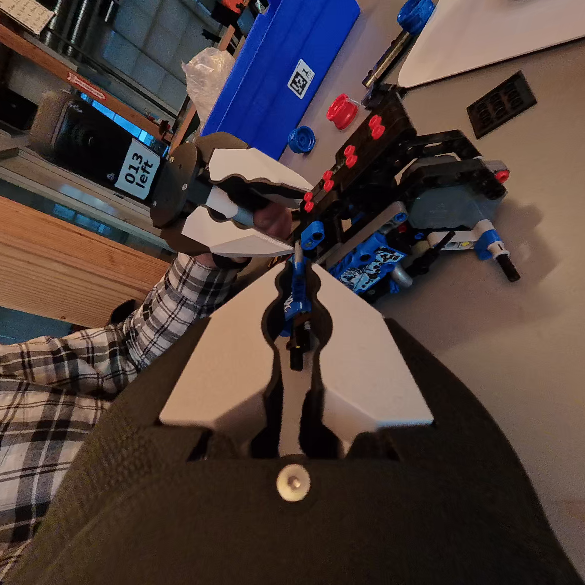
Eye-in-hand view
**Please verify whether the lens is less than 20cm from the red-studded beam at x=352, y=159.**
yes

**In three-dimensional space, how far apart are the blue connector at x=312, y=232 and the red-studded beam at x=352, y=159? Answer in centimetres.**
~3.8cm

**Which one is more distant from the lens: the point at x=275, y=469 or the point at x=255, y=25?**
The point at x=255, y=25 is farther.

